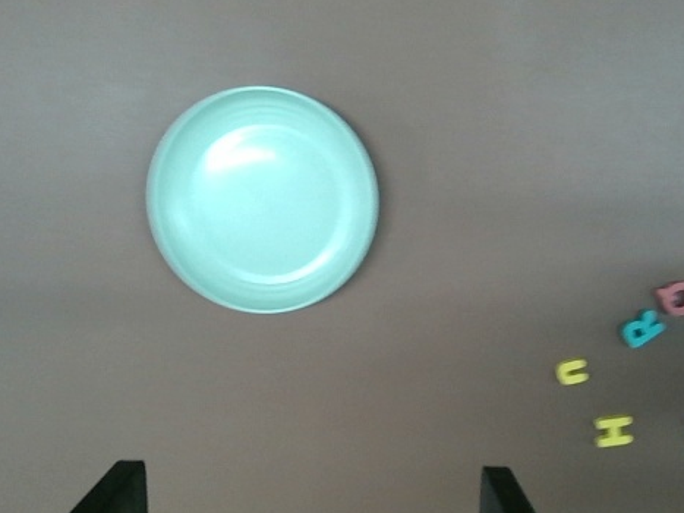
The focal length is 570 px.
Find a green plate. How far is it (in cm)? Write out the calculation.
Pixel: (262, 188)
Opposite edges: (148, 200), (377, 200)
Span in pixels = 377 - 148 = 229 px
Real span ≈ 20.2 cm
Distance = focal length × real span / span in pixels = 570 × 20.2 / 229 = 50.3 cm
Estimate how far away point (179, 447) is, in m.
0.583
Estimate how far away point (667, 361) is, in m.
0.554
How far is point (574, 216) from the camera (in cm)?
52.4
